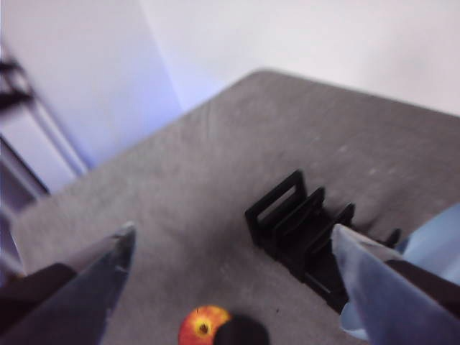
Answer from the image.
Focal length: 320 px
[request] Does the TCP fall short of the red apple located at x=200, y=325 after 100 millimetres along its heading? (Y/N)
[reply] Y
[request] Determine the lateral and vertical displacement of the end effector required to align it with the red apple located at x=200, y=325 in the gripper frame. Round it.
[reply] left 0.04 metres; down 0.24 metres
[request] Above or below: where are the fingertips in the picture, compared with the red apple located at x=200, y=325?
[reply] above
